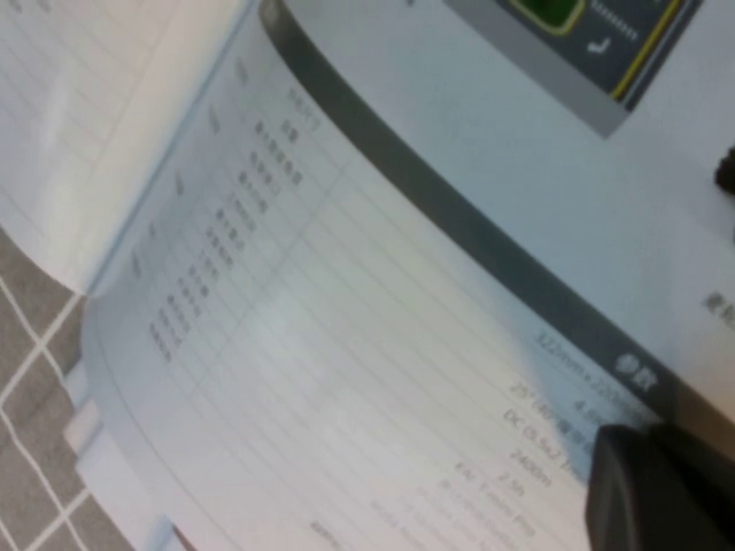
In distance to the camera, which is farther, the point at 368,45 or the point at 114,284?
the point at 114,284

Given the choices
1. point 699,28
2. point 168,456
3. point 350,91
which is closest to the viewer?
point 699,28

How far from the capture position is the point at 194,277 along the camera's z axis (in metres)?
0.169

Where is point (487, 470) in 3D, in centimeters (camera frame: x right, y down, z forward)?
(2.4, 3.5, 13.5)

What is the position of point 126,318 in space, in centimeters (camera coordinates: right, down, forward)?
(-6.6, 0.8, 19.2)

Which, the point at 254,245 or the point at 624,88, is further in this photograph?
the point at 254,245

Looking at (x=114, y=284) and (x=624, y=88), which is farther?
(x=114, y=284)

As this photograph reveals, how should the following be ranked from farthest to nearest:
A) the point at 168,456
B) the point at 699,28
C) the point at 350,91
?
the point at 168,456 > the point at 350,91 > the point at 699,28

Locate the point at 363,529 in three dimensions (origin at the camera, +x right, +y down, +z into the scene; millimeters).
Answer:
(0, 53, 155)

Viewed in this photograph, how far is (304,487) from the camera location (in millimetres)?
160

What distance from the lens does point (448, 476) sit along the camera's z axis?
0.460 feet

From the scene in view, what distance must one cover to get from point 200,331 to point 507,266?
0.260 ft

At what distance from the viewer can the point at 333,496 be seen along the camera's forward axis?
15.6 cm

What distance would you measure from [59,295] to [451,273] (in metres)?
0.154

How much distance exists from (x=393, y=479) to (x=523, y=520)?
1.10 inches

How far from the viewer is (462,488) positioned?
13.9cm

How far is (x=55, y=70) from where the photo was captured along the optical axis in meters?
0.195

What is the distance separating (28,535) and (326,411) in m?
0.178

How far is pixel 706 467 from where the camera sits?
0.324 ft

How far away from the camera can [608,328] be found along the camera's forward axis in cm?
11.9

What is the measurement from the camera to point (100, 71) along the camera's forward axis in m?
0.188

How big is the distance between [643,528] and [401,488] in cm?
6.8

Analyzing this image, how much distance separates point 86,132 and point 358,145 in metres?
0.098
